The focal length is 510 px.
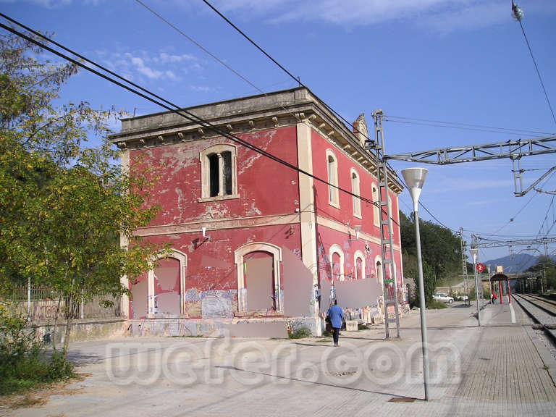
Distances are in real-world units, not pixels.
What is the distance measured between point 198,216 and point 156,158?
3.29 meters

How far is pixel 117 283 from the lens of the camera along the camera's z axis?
36.4 ft

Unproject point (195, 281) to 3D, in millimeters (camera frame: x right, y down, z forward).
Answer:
(-3199, 2861, 20047)

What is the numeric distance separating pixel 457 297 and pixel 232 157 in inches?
2175

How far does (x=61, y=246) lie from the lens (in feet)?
32.4

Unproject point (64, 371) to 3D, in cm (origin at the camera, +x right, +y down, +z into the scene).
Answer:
(-421, 321, 1017)

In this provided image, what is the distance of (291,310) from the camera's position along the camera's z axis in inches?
727

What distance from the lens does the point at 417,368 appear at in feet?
36.0

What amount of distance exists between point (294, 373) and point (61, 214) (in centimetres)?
565

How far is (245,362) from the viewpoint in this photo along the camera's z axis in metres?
12.6

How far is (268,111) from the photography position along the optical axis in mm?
19375

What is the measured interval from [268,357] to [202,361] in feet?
5.77

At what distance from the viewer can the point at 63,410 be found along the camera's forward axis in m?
7.78

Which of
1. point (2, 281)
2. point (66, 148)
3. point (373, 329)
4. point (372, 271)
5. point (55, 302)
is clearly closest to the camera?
point (2, 281)

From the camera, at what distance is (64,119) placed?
567 inches

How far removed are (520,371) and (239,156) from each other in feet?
42.1

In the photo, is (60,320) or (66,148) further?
(60,320)

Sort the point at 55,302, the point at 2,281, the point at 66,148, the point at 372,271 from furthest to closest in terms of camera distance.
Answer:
the point at 372,271, the point at 55,302, the point at 66,148, the point at 2,281

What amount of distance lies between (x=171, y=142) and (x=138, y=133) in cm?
148

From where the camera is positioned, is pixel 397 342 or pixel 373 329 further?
pixel 373 329

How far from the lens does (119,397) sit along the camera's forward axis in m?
8.74

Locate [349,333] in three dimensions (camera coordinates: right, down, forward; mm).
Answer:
(2740, 4798, 19781)

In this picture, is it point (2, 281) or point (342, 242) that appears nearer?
point (2, 281)
